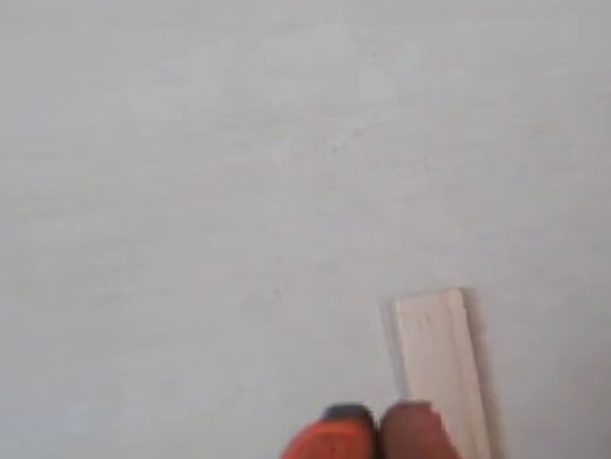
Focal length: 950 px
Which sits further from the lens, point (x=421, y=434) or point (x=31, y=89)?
point (x=31, y=89)
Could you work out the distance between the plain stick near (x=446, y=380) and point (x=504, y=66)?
3.6 inches
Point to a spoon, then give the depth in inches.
The camera can't see the spoon from here.
